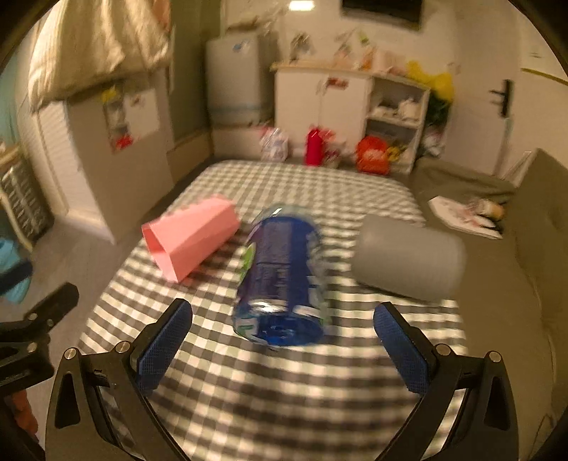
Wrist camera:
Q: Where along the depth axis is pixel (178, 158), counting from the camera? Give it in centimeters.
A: 139.9
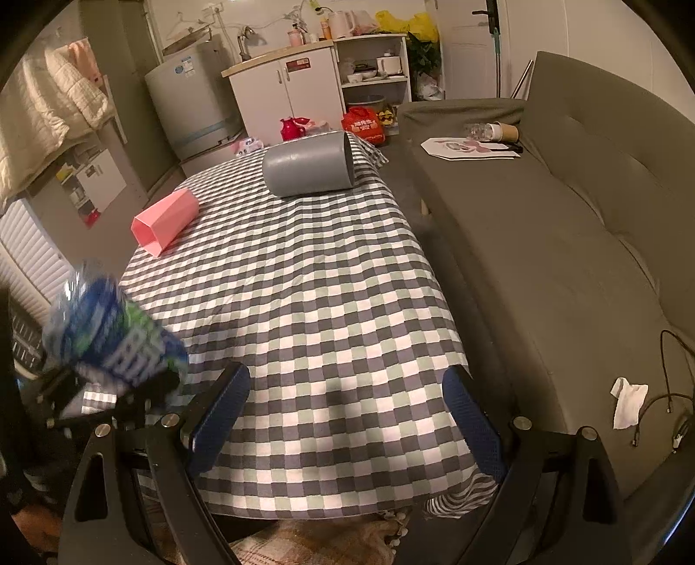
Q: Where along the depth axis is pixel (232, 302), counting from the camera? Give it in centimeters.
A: 22.7
